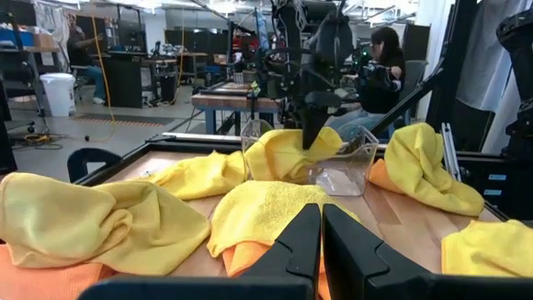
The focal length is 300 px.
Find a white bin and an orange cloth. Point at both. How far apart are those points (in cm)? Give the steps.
White bin: at (58, 81), depth ≈ 364.6 cm
Orange cloth: at (39, 290), depth ≈ 26.2 cm
Offset across the image ≈ 296.2 cm
Depth offset = 364.6 − 26.2 = 338.4 cm
Total distance = √(offset across the image² + depth offset²) = √(296.2² + 338.4²) = 449.7 cm
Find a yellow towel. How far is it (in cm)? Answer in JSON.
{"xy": [119, 225], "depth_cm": 33.1}
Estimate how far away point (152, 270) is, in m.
0.33
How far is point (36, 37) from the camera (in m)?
3.06
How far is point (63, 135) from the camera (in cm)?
326.2
